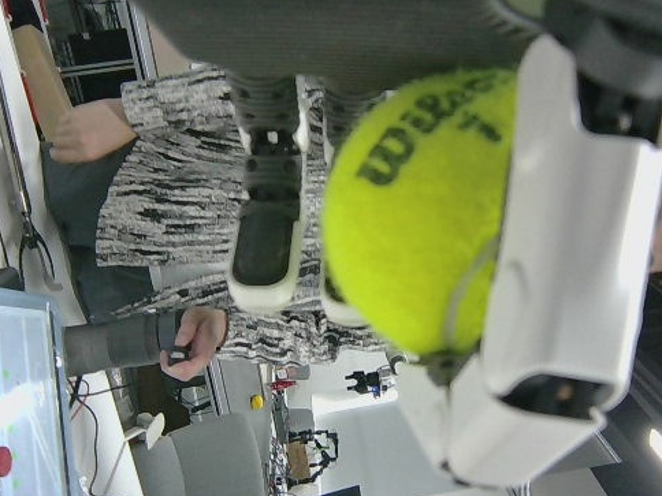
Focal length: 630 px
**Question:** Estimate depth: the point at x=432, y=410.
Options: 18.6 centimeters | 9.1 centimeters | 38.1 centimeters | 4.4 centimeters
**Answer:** 9.1 centimeters

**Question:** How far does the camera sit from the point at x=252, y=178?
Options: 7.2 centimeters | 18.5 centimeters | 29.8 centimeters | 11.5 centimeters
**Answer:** 18.5 centimeters

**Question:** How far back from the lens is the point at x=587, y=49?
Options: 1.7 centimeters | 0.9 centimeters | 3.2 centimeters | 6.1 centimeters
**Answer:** 6.1 centimeters

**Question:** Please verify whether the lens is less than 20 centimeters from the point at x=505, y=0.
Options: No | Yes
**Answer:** Yes

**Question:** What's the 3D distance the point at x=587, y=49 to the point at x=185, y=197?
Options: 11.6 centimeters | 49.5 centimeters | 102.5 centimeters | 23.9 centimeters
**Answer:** 102.5 centimeters

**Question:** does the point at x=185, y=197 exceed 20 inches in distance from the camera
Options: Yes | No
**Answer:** Yes

